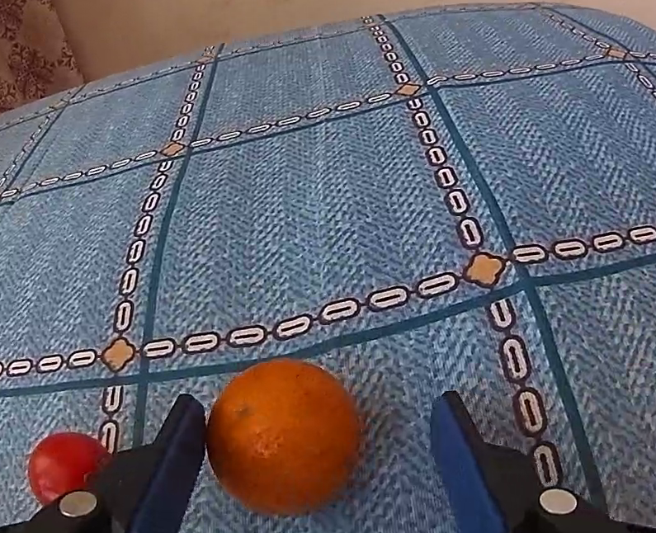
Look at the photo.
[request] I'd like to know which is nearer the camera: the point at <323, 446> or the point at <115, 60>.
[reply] the point at <323, 446>
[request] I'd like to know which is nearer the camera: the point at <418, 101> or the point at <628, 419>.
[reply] the point at <628, 419>
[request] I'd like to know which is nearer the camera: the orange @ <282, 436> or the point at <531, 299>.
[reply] the orange @ <282, 436>
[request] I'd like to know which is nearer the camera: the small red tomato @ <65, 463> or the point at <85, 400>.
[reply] the small red tomato @ <65, 463>
